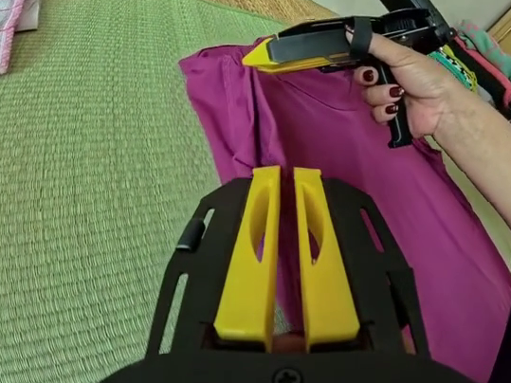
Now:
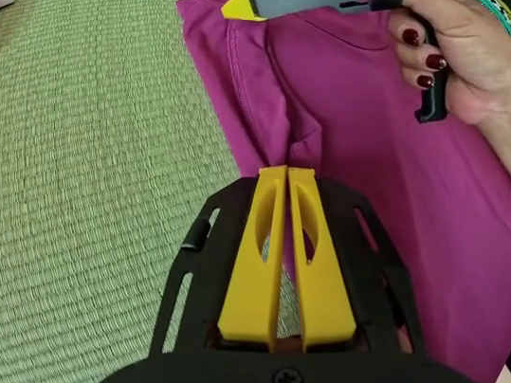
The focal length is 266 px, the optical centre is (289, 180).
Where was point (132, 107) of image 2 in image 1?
[144, 142]
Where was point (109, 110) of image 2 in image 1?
[124, 141]
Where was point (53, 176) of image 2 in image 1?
[70, 191]
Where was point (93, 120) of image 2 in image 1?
[109, 148]
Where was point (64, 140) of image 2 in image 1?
[82, 161]
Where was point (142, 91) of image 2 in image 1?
[153, 129]
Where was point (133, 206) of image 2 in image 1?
[142, 224]
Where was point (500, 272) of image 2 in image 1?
[471, 302]
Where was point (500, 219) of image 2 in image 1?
[467, 255]
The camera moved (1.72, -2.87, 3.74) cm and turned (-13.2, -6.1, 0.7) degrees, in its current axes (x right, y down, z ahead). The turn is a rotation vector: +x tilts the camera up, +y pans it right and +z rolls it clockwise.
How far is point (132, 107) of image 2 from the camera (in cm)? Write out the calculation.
In image 1: (144, 142)
Lens distortion: too large to triangulate
Depth ≈ 20.3 cm
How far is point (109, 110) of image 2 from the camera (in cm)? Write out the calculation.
In image 1: (124, 141)
Lens distortion: too large to triangulate
Depth ≈ 19.3 cm
